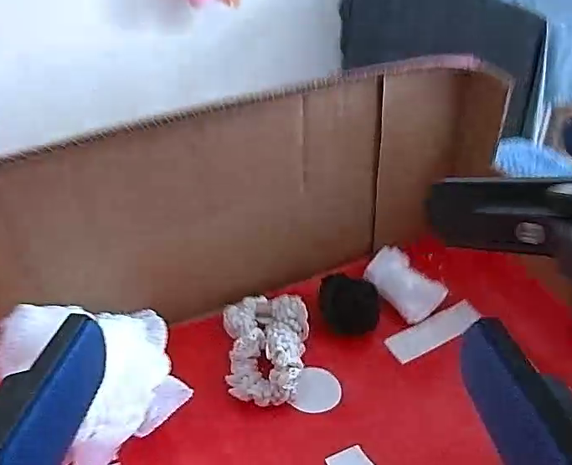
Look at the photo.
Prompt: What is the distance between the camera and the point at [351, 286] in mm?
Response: 306

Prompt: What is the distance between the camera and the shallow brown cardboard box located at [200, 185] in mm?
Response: 266

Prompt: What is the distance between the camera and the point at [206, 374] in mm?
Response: 289

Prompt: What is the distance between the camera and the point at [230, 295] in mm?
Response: 323

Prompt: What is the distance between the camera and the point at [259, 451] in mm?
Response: 252

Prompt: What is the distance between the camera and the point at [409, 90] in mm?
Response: 290

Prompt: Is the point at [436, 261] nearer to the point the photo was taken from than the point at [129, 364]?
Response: No.

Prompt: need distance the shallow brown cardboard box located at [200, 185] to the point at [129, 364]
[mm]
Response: 99

